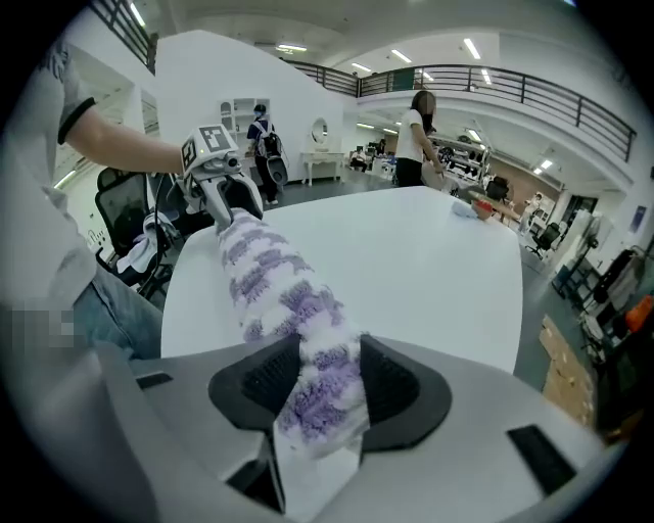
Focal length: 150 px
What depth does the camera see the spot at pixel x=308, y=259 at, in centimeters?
about 27.3 cm
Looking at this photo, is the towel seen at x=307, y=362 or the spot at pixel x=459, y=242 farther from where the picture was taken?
the spot at pixel x=459, y=242
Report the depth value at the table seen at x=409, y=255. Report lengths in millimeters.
about 294 mm
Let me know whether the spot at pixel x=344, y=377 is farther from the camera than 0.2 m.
no
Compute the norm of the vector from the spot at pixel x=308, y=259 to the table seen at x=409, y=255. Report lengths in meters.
about 0.202 m
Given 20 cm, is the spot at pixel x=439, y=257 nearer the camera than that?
no
